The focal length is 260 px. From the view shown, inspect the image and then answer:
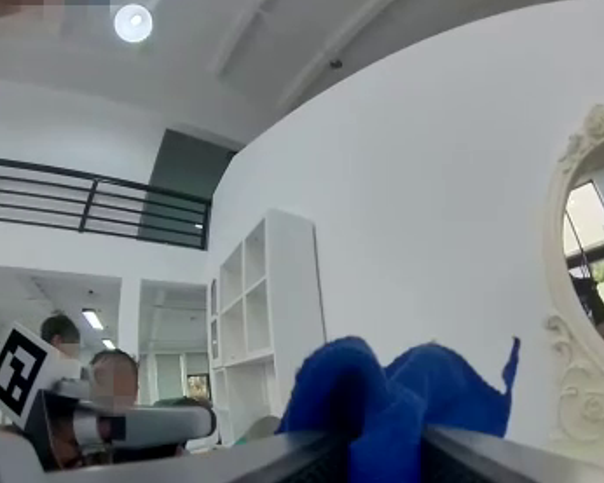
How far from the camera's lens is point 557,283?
394 mm

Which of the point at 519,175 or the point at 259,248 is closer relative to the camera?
the point at 519,175

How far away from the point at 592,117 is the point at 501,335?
2.000 feet

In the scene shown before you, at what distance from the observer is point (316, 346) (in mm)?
1074

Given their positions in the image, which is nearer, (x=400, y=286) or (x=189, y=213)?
(x=400, y=286)

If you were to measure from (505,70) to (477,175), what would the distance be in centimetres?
41.6

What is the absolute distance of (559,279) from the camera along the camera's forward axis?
39.0cm

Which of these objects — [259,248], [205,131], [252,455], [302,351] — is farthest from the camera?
[205,131]

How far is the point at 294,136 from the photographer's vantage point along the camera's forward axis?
1.928 metres

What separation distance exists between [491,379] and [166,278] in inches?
127.59

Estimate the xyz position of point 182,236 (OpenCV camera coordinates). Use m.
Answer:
(-1.620, -0.102, 3.697)

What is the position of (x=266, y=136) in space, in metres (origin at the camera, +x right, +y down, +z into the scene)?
(-0.350, -0.951, 2.490)

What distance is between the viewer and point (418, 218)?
83.5 centimetres

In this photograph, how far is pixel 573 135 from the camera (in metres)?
0.408

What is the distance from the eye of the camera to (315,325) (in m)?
1.119

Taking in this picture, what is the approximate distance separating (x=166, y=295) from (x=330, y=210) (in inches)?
129.38

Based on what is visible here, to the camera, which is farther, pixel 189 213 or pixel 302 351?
pixel 189 213

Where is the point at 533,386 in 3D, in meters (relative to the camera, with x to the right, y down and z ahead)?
(0.530, 0.334, 0.395)

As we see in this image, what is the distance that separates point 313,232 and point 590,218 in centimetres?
114.9

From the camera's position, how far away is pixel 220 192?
11.786 ft

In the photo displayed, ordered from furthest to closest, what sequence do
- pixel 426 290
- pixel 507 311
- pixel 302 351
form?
1. pixel 302 351
2. pixel 426 290
3. pixel 507 311

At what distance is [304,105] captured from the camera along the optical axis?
1.931m

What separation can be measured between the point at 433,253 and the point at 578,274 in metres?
0.427
